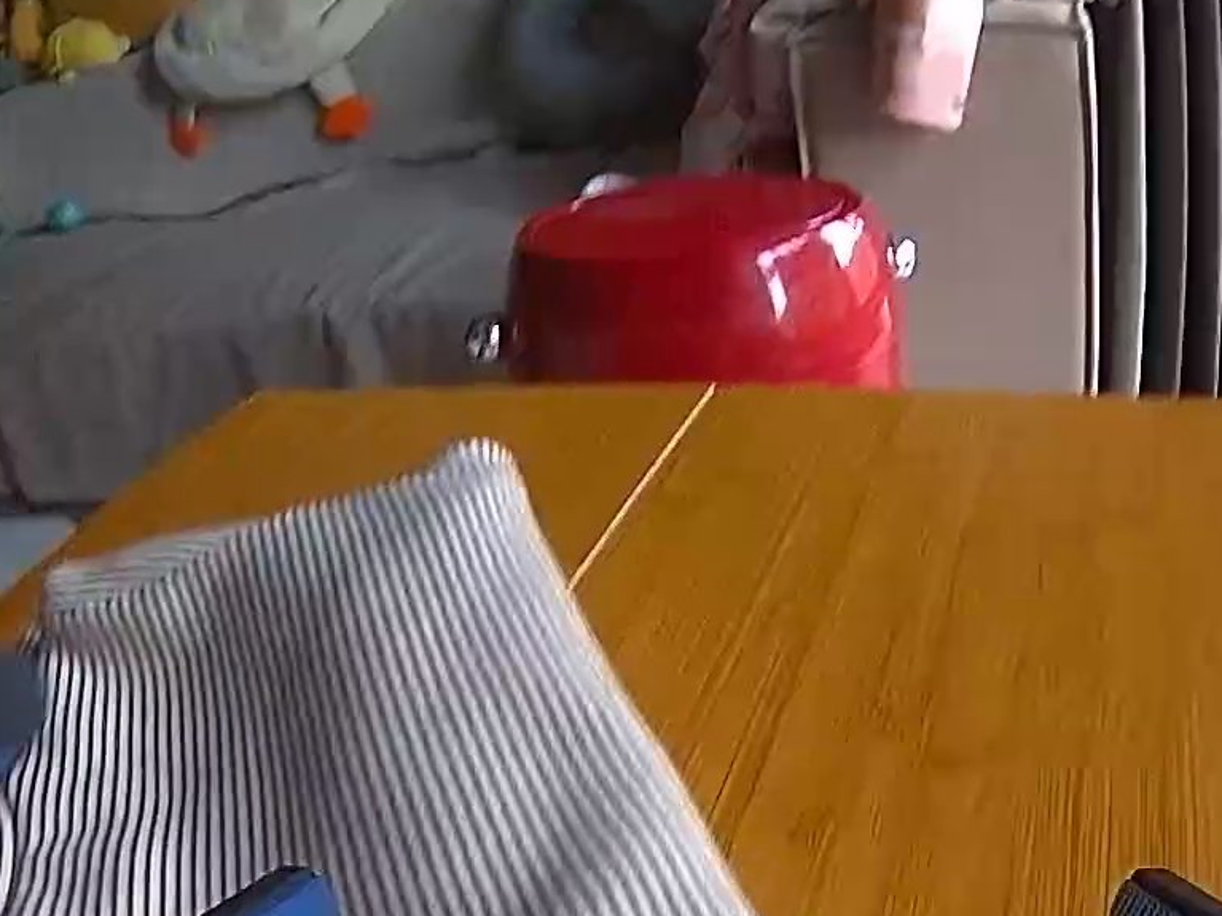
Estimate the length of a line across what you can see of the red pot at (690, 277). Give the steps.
Physical size ≈ 24.0 cm
Edges: (510, 275), (895, 282)
Size in the image = √((895 − 510)² + (282 − 275)²) = 385 px
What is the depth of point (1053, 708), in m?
0.320
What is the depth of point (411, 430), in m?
0.545
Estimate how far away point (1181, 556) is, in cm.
37.8
